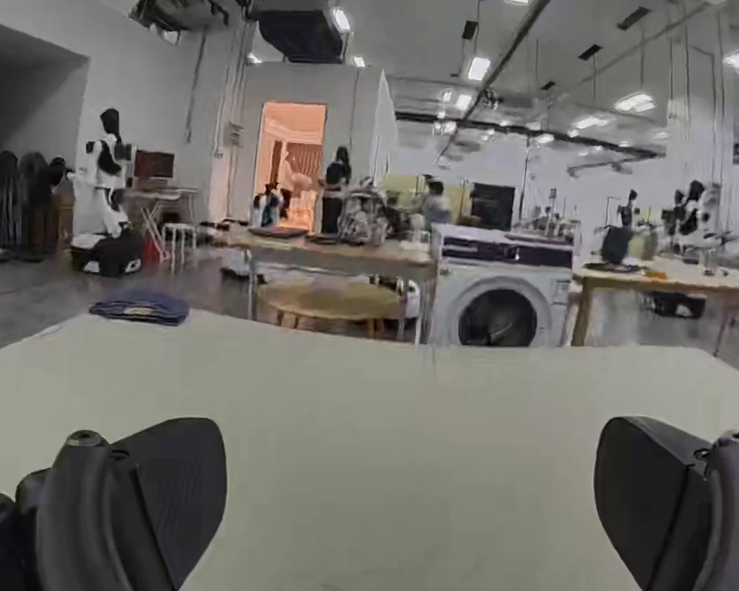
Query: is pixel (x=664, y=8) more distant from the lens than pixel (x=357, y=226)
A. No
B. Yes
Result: B
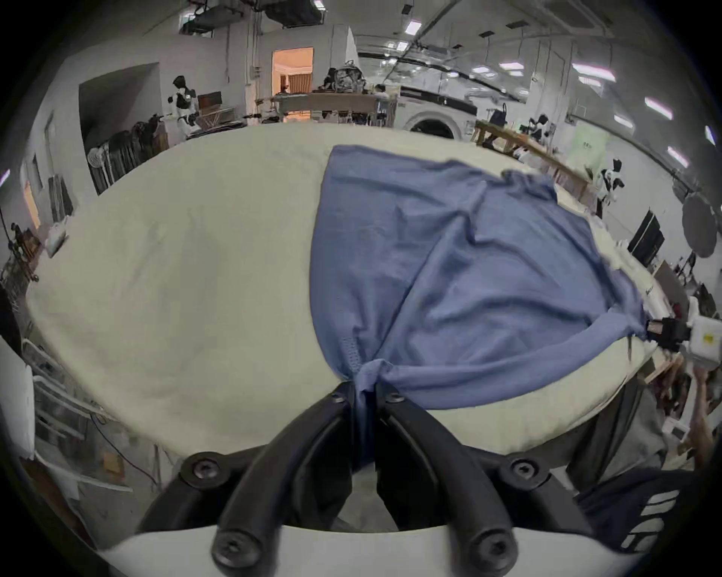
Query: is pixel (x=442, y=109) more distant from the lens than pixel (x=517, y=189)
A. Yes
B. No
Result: A
